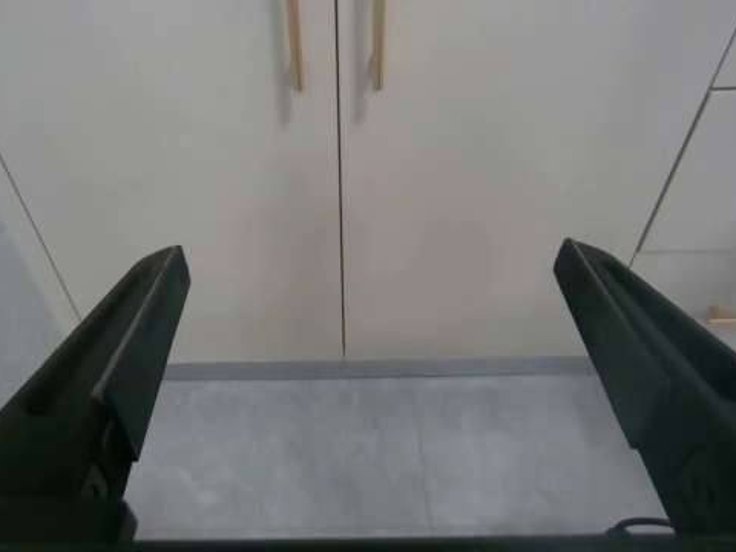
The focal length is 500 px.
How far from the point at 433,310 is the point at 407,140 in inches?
11.12

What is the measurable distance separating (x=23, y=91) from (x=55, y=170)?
0.096 m

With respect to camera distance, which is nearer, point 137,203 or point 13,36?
point 13,36

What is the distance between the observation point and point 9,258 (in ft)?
2.062

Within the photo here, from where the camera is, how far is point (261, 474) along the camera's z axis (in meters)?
0.779

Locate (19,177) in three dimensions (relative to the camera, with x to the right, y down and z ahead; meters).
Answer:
(-0.424, -0.120, 0.580)

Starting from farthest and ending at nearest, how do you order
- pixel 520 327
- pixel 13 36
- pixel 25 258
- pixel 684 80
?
1. pixel 520 327
2. pixel 25 258
3. pixel 684 80
4. pixel 13 36

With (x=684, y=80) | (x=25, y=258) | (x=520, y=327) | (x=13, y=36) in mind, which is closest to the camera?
(x=13, y=36)

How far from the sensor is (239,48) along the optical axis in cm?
51.3

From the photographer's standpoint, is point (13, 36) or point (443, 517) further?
point (443, 517)

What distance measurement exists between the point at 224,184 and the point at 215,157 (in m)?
0.037

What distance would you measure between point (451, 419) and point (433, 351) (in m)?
0.134

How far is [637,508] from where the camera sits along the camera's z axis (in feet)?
2.463

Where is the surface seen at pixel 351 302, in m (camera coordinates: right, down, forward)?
(-0.025, 0.042, 0.750)

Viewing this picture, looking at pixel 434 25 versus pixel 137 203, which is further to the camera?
pixel 137 203

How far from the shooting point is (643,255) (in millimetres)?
729

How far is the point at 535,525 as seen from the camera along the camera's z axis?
72.7 centimetres

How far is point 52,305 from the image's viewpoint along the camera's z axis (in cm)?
70.8

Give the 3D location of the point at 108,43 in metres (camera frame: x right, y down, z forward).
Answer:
(-0.267, -0.239, 0.498)

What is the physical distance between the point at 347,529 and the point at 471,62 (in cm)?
63.7

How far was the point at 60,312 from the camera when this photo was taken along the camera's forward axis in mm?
715

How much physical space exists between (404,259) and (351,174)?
0.153m

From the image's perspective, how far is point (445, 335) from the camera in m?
0.803
